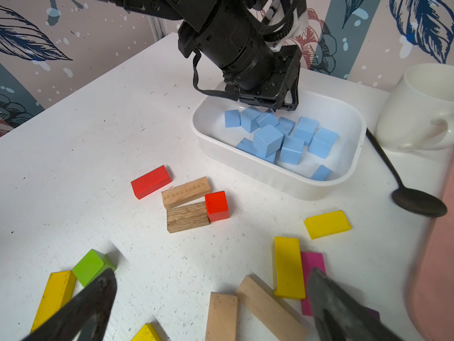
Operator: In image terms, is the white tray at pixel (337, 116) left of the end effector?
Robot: no
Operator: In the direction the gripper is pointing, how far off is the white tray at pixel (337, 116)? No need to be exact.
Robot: roughly 25 cm
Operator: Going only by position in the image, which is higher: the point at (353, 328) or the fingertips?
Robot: the fingertips
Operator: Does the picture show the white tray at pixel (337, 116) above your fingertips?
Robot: yes
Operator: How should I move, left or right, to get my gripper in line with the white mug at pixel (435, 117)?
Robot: right
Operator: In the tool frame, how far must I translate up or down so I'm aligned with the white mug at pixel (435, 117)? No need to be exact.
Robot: up: 3 cm
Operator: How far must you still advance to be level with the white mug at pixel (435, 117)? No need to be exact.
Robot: roughly 18 cm
